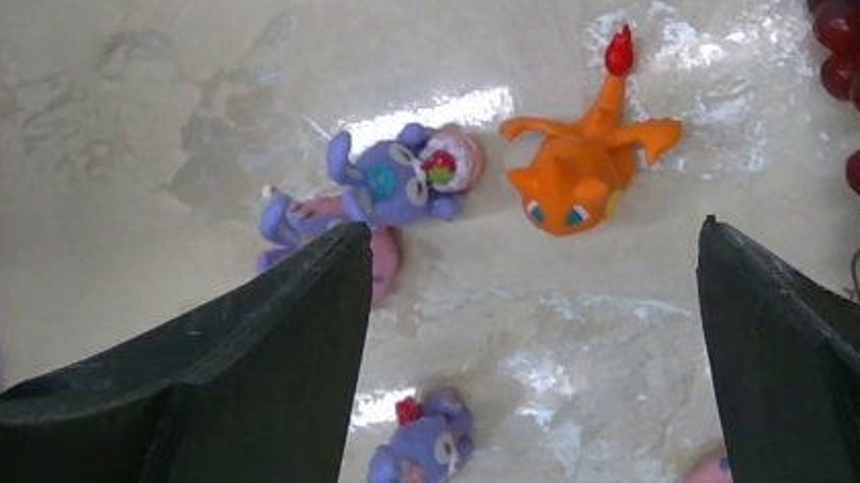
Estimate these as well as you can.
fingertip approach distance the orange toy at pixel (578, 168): 103 millimeters
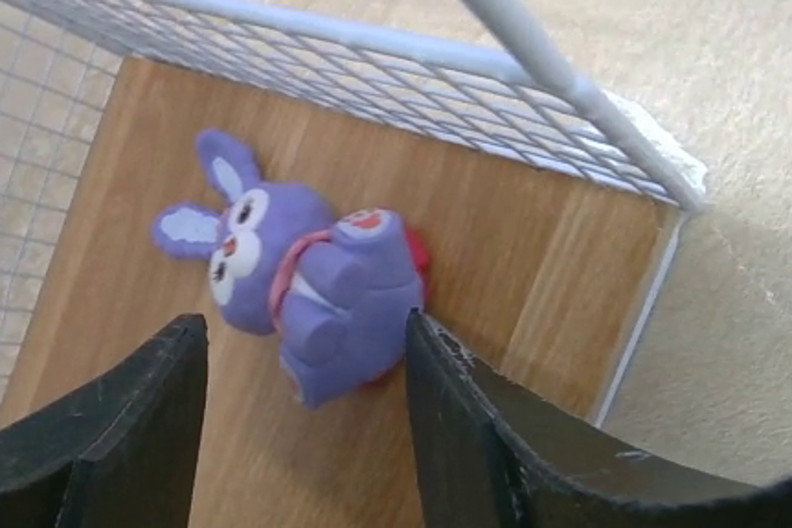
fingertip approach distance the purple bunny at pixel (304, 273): 10 millimeters
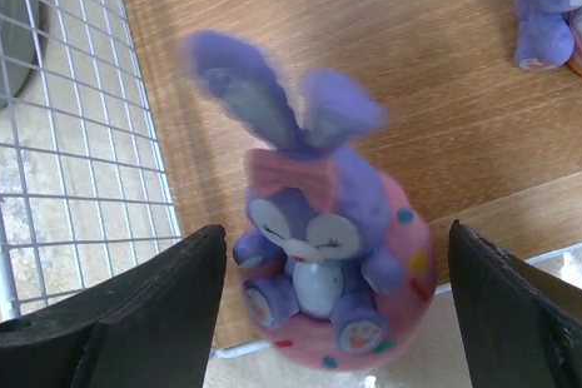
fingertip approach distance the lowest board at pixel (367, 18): 67 millimeters
